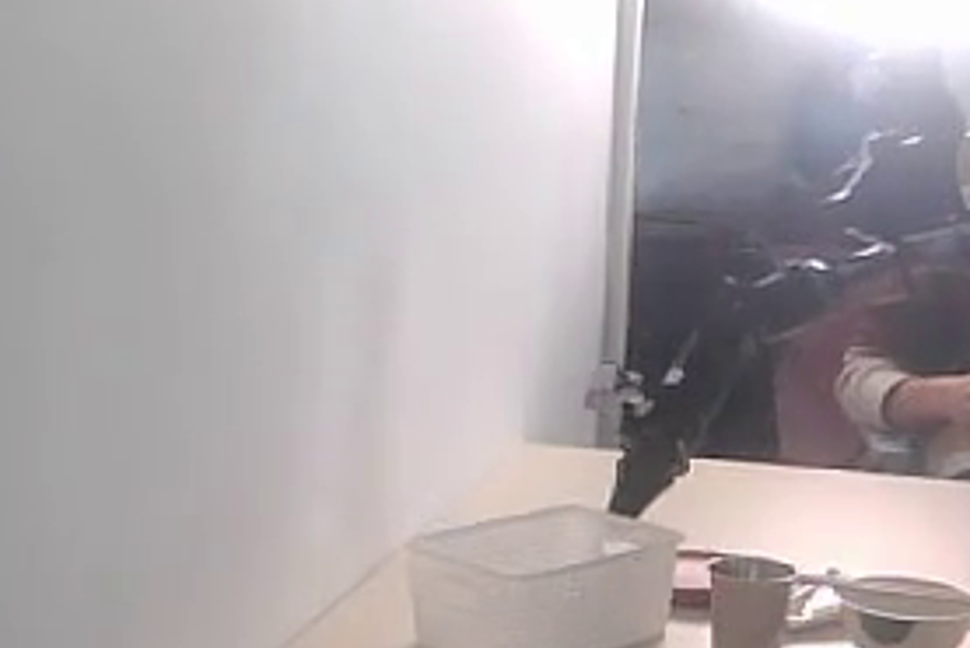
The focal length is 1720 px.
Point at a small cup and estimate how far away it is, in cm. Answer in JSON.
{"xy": [751, 586], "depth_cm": 120.8}
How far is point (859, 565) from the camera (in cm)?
141.1
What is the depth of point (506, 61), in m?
1.66
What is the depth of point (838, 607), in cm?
131.5
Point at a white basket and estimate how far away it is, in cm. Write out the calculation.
Pixel: (579, 558)
Edge pixels: (414, 618), (674, 563)
Apparent size = √((674 − 414)² + (618 − 563)²) = 266 px
True size ≈ 19.4 cm
Distance = focal length × true size ÷ apparent size = 1720 × 19.4 ÷ 266 = 125.4 cm
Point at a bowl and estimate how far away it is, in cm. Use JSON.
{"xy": [905, 621], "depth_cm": 122.9}
